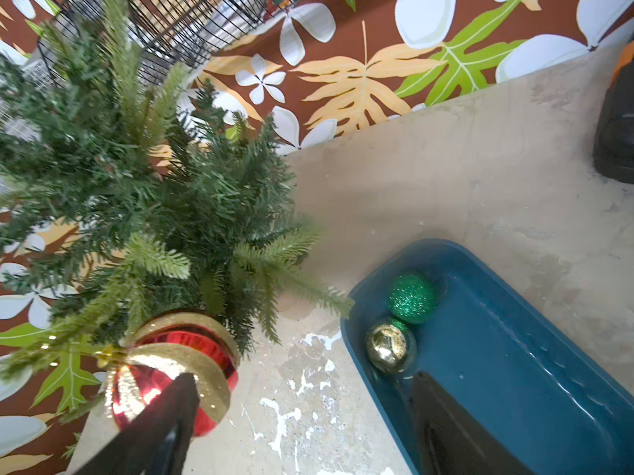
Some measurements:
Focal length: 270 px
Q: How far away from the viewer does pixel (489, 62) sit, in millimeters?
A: About 443mm.
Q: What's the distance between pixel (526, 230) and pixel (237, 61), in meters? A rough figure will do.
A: My estimate is 0.51m.
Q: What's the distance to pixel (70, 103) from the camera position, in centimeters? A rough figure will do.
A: That's 14cm.
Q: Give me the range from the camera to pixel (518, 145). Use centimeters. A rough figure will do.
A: Somewhere near 39cm.
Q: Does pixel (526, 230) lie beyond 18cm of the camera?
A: Yes.
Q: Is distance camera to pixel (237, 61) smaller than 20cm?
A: No.
